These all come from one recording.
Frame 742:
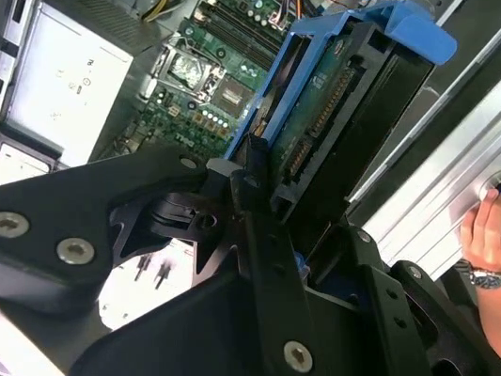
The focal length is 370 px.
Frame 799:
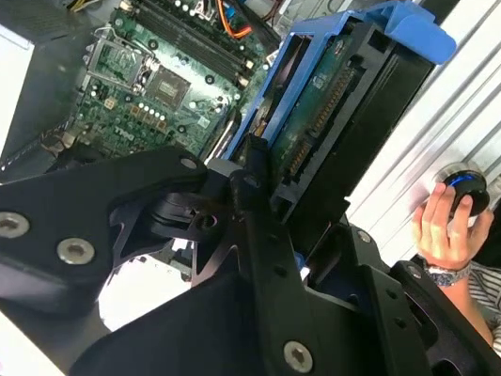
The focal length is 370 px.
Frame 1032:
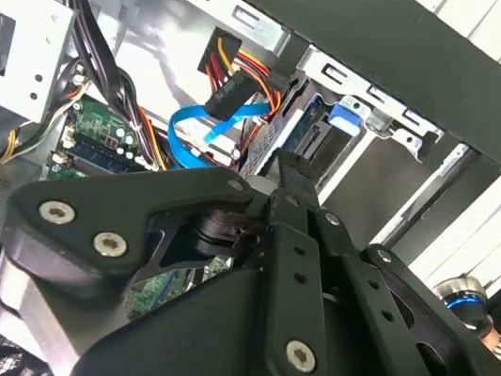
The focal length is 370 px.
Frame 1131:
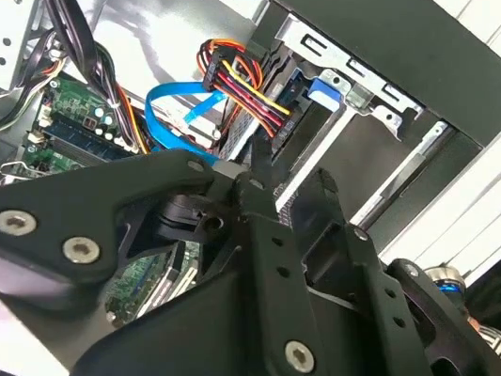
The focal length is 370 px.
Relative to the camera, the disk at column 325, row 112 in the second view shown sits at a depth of 11 centimeters.
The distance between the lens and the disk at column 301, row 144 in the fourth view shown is 21 centimeters.
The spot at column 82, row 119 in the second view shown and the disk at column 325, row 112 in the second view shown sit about 45 centimeters from each other.
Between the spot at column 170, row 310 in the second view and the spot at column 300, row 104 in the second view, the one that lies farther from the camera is the spot at column 300, row 104 in the second view.
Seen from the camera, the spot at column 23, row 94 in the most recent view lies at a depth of 33 centimeters.
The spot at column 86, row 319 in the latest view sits 7 centimeters from the camera.
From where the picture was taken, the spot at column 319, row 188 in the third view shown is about 22 centimeters away.
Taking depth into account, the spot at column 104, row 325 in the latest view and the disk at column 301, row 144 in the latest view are 16 centimeters apart.
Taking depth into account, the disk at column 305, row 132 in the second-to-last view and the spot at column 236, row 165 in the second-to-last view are 10 centimeters apart.
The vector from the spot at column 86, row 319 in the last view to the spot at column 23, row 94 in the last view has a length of 33 centimeters.
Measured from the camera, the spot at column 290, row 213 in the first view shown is 12 centimeters away.
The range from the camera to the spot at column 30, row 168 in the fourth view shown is 36 centimeters.
